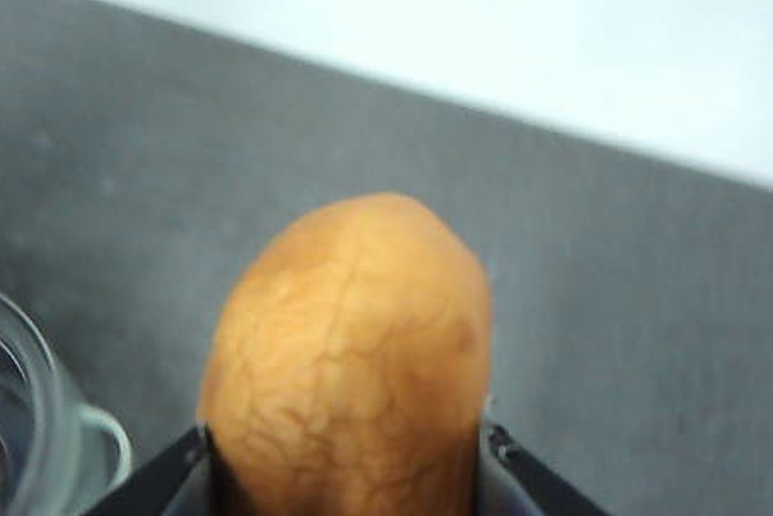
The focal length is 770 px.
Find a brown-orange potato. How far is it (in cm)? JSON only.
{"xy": [344, 390], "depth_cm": 11.0}
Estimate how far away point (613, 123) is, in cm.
74.8
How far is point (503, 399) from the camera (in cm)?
60.2
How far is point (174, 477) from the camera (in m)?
0.107
